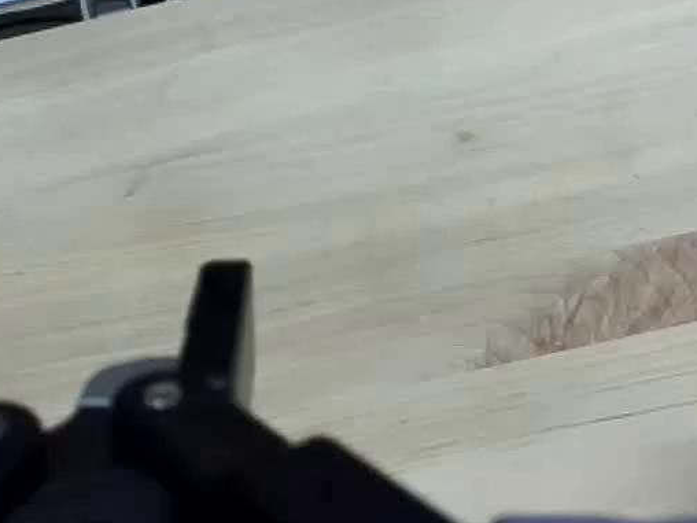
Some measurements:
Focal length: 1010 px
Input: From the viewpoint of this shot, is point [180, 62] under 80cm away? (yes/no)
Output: Yes
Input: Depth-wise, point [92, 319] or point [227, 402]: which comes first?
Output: Looks like point [227, 402].
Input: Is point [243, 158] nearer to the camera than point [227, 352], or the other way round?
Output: Point [227, 352] is the nearer one.
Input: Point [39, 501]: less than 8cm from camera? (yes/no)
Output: No
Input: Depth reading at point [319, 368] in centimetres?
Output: Maybe 47.0cm.
